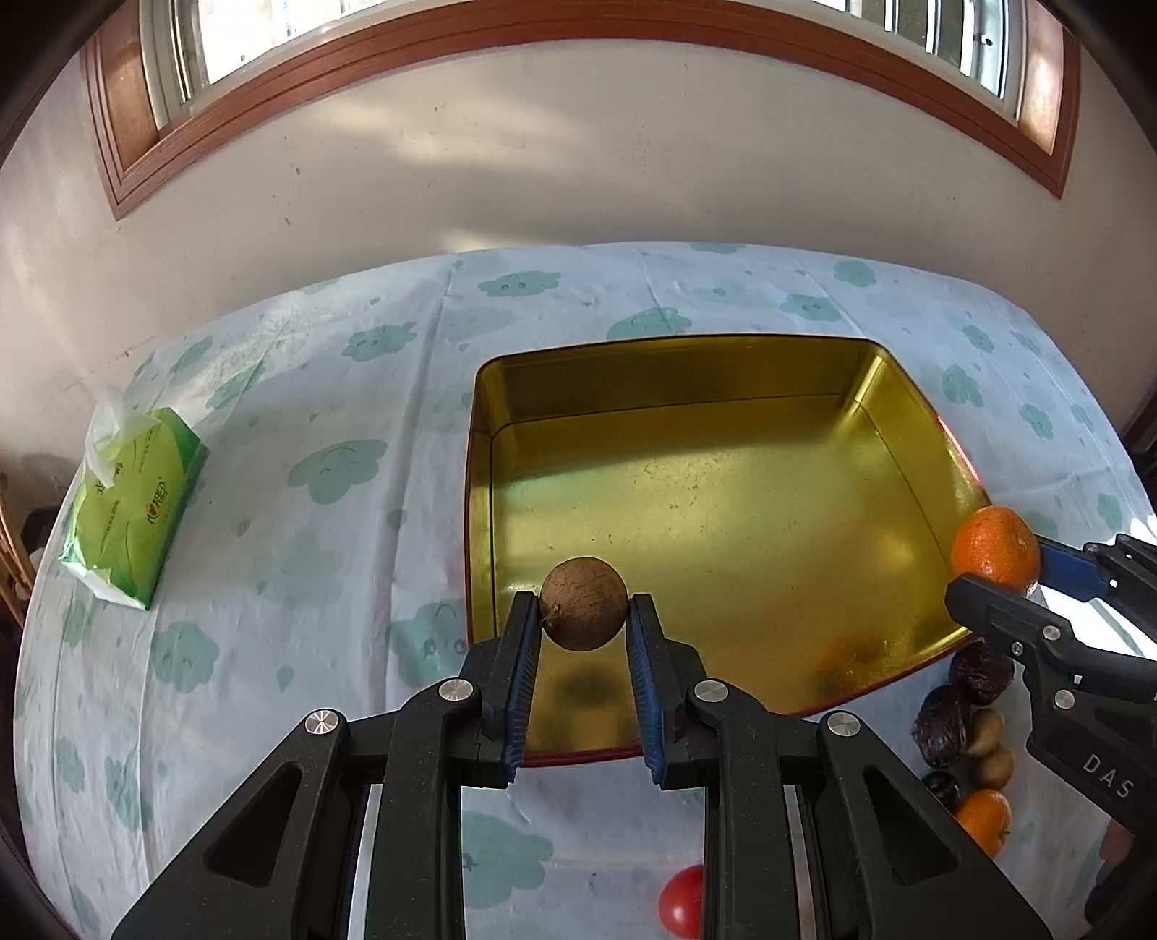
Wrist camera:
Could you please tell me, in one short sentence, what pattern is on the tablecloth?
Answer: It has green cloud shapes, some with smiling faces, and small drops on a pale background.
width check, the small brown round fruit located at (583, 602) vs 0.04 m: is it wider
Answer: no
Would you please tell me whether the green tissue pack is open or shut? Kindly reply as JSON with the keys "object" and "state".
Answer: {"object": "green tissue pack", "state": "open"}
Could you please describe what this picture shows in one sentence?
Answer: A black gripper holds a small round brown item over a shiny gold tray on a patterned tablecloth, while a second gripper on the right holds an orange citrus fruit, with a green tissue pack on the left and more small food items at the lower right.
